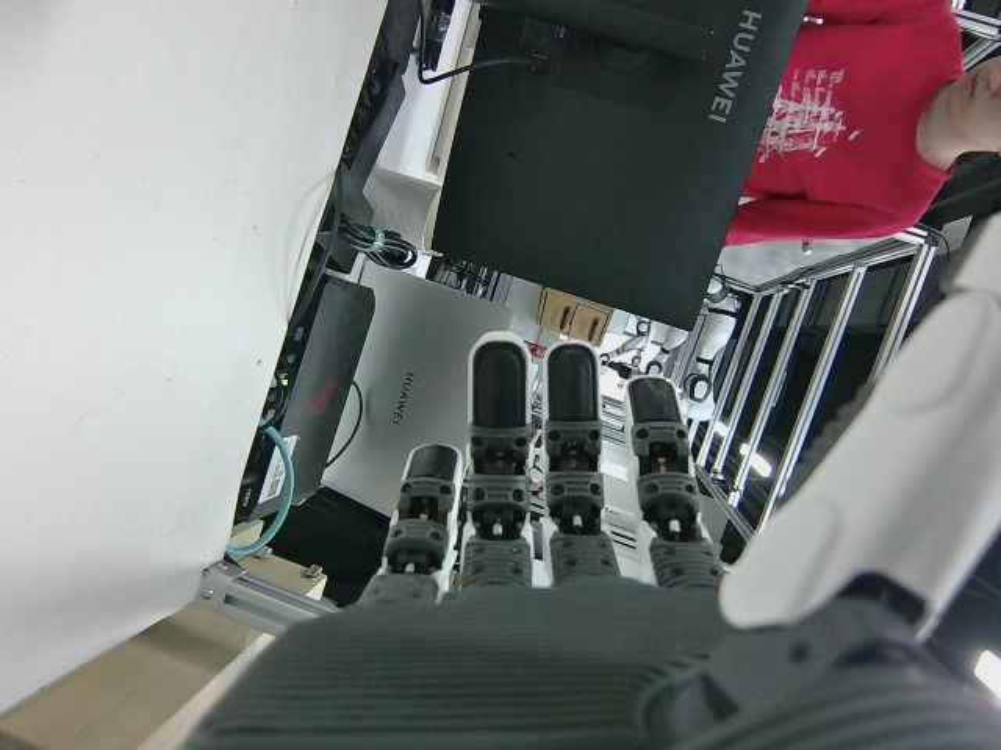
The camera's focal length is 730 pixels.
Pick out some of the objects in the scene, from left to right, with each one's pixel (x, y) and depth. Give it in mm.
- teal cable: [272, 433], 702 mm
- black cable bundle: [388, 249], 767 mm
- black Huawei monitor: [613, 171], 767 mm

